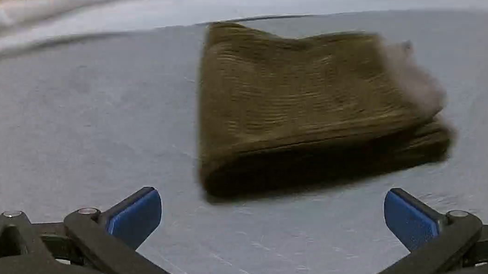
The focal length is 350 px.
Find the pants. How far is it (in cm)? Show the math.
Pixel: (312, 108)
Endpoints: (199, 110), (440, 110)
Size in the image = 440 - 199 = 241 px
Actual size ≈ 28.6 cm
Depth = focal length × actual size / size in the image = 350 × 28.6 / 241 = 41.5 cm
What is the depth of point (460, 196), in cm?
36.9
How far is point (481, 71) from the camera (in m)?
0.577
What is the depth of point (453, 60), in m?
0.603
